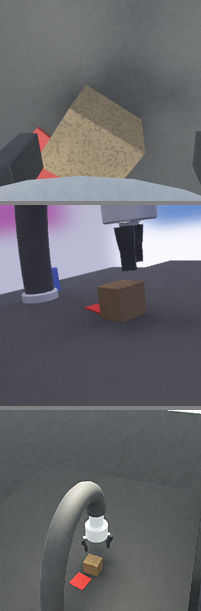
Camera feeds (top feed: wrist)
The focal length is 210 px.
**Please say if the box at x=95, y=139 is on the left or right of the tool. Reply in plain English.**
My answer: left.

**Along the line the hand is pointing, how far ahead of the fingertips does the box at x=95, y=139 lie? (in millimetres) No need to be exact. Reply in plain English.**
32 millimetres.

